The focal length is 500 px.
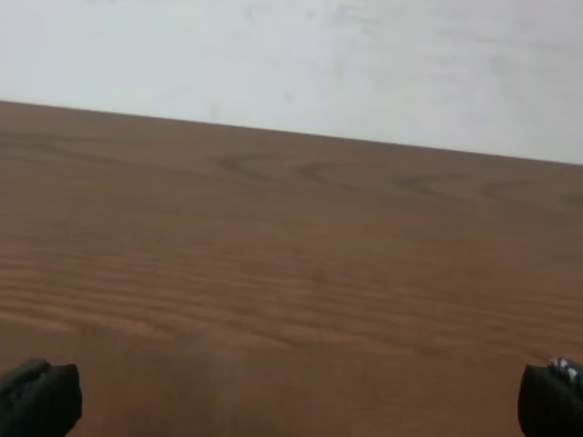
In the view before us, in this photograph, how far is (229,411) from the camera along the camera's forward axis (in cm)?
27.8

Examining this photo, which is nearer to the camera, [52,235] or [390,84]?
[52,235]

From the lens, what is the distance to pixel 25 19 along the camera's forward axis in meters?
0.534

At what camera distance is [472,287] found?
395 mm

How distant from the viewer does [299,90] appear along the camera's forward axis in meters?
0.576

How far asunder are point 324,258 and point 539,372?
317 mm

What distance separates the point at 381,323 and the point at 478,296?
3.68 inches

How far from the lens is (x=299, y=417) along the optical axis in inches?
11.01

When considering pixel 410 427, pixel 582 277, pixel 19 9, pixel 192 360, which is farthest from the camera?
pixel 19 9

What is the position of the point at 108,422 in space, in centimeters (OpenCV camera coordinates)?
(-9.7, 10.8, 26.5)

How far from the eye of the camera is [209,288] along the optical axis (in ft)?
1.178

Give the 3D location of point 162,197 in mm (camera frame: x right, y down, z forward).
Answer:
(-117, -19, 452)

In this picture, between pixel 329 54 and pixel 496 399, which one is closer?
pixel 496 399

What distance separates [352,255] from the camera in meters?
0.412

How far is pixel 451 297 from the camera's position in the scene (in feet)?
1.252

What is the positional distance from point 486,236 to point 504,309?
0.334 feet

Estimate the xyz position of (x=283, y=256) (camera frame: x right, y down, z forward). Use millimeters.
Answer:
(-6, 31, 399)

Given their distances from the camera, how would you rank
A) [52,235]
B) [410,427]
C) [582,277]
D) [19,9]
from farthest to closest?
[19,9] → [582,277] → [52,235] → [410,427]

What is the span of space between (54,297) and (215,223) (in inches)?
5.54

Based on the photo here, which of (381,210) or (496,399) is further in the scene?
(381,210)

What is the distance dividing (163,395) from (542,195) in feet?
1.509

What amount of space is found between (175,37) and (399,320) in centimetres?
39.0

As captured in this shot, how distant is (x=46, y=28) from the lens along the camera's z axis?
0.539m
